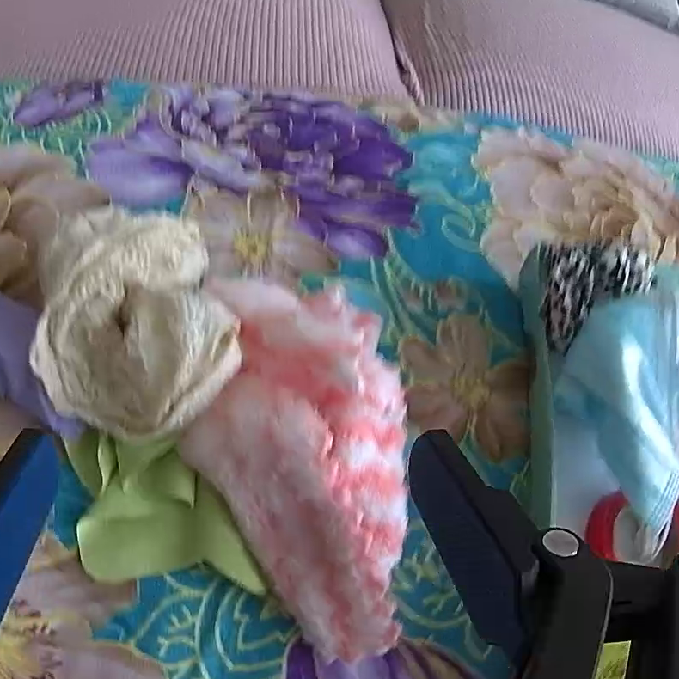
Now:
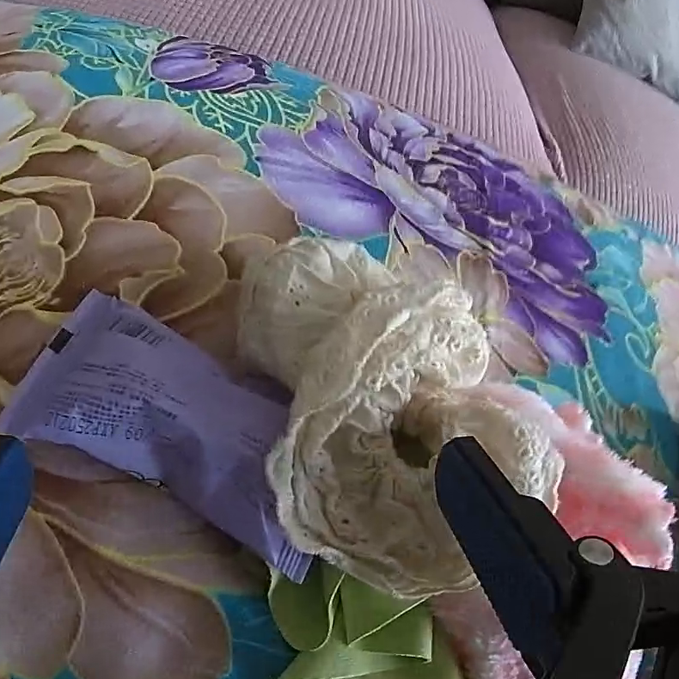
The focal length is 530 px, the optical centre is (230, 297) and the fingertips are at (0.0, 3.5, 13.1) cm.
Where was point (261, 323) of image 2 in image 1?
[42, 277]
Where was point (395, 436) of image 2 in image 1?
[123, 329]
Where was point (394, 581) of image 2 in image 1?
[126, 428]
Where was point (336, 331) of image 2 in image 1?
[60, 267]
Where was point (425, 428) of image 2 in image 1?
[128, 318]
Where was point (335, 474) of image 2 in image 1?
[84, 362]
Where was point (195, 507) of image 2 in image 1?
[19, 405]
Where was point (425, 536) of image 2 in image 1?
[132, 391]
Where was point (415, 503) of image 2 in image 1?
[124, 369]
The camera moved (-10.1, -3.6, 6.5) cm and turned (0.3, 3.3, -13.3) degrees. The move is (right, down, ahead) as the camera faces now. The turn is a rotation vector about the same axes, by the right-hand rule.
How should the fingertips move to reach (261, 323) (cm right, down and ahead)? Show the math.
Match in image 1: (42, 277)
Lens distortion: small
With the camera's turn undone = (42, 277) rotated by (-0.3, -3.3, 13.3) degrees = (17, 232)
Shift in x = 17 - 261 = -244 px
Pixels from centre = 17 - 230 = -213 px
Depth = (focal length * move right - pixels from centre * move ahead) / shift = (530 * (-10.1) - (-213) * 6.5) / (-244) = (-5353 - (-1384.5)) / (-244) = -3968.5 / (-244) = 16.3 cm
Right of the camera = (x - centre x) * depth / focal length = (261 - 230) * 16.3 / 530 = 1.0 cm
Down from the camera = (y - centre y) * depth / focal length = (323 - 297) * 16.3 / 530 = 0.8 cm
Offset = (right, down, depth) - fingertips = (1.0, 0.8, 16.3) - (0.0, 3.5, 13.1) = (1.0, -2.7, 3.2) cm
Would the fingertips close on that exact spot? no
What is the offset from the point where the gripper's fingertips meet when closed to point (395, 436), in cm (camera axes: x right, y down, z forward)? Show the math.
Match in image 1: (123, 329)
Lens distortion: small
With the camera's turn undone = (123, 329) rotated by (-0.3, -3.3, 13.3) degrees = (86, 303)
Shift in x = 86 - 395 = -309 px
Pixels from centre = 86 - 230 = -144 px
Depth = (focal length * move right - pixels from centre * move ahead) / shift = (530 * (-10.1) - (-144) * 6.5) / (-309) = (-5353 - (-936)) / (-309) = -4417 / (-309) = 14.3 cm
Right of the camera: about 4.7 cm
Down from the camera: about 4.0 cm
Offset = (right, down, depth) - fingertips = (4.7, 4.0, 14.3) - (0.0, 3.5, 13.1) = (4.7, 0.5, 1.2) cm
Would the fingertips close on that exact spot? maybe
